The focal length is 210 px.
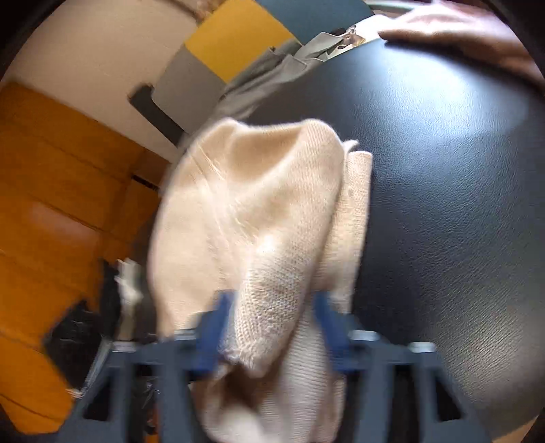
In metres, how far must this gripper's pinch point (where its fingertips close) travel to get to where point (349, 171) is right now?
0.11

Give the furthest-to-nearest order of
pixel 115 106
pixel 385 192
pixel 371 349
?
1. pixel 115 106
2. pixel 385 192
3. pixel 371 349

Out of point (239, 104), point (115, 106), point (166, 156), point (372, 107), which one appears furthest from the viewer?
point (166, 156)

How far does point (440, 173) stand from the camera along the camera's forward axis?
0.11 m

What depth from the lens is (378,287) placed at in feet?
0.40

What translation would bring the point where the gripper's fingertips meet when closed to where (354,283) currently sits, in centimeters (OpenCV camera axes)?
(5.5, -0.6, 0.4)

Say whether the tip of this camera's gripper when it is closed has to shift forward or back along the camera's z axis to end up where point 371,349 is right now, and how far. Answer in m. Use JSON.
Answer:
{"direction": "back", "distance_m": 0.066}

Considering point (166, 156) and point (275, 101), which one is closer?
point (275, 101)

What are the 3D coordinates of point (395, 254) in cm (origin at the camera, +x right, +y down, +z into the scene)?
(8.1, 1.1, 12.1)

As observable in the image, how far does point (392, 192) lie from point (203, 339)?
0.15m

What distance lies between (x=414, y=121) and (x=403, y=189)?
0.08m

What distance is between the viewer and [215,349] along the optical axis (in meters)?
0.07

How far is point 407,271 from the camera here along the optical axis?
0.11 meters

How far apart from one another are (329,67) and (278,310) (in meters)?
0.39

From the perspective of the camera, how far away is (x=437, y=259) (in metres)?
0.10

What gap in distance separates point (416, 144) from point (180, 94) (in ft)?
3.81

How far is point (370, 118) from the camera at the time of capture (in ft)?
0.57

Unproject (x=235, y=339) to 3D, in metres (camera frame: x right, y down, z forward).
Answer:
(-0.016, 0.045, 0.086)

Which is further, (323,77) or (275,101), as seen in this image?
(275,101)

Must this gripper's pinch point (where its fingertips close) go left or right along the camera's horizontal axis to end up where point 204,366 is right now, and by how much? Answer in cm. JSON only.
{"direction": "left", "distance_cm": 2.5}

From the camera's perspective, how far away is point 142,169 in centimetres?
127.1

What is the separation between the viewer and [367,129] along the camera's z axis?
17.2cm

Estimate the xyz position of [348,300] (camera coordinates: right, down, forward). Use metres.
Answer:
(0.051, 0.041, 0.130)

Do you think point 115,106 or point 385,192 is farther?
point 115,106

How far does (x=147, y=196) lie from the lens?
1259mm

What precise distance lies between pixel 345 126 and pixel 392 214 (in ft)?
0.40

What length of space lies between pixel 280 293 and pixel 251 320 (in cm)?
1.9
